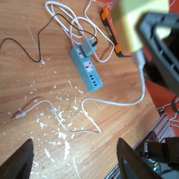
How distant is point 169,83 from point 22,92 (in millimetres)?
264

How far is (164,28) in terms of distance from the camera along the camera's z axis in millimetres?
106

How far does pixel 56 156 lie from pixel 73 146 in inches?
1.85

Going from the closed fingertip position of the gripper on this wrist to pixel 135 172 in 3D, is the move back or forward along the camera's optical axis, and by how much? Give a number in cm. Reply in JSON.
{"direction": "back", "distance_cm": 2.1}

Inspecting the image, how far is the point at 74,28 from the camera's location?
401mm

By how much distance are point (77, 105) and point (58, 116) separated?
0.218 feet

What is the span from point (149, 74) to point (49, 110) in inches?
8.72

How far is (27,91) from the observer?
0.228 metres

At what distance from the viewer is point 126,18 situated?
9.9 cm

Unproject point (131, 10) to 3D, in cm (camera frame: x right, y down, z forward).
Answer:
(3.7, -6.8, 9.7)

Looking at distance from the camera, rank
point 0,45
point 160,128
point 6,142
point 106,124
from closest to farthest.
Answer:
point 6,142
point 0,45
point 106,124
point 160,128

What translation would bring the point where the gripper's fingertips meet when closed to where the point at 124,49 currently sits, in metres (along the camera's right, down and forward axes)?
(0.053, -0.091, 0.025)

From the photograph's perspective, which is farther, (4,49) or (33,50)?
(33,50)

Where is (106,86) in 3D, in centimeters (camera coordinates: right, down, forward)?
(6.3, -1.3, 41.4)

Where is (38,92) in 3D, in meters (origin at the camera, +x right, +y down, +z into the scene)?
(-0.133, 0.007, 0.245)

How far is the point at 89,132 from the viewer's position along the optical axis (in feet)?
1.000

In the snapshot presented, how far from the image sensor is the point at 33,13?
30.1 cm

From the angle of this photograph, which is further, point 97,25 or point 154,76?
point 97,25

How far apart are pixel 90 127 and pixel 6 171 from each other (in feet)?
0.878

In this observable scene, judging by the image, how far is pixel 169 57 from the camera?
10.4 centimetres

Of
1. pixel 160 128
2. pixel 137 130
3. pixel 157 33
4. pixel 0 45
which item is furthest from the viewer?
pixel 160 128

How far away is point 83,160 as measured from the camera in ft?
0.883

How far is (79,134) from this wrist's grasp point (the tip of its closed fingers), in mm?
201

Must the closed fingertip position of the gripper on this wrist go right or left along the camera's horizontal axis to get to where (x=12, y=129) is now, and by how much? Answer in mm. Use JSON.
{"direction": "left", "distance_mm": 148}

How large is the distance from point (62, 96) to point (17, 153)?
21.7 cm

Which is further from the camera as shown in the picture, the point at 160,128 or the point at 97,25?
the point at 160,128

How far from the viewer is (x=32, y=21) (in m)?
0.291
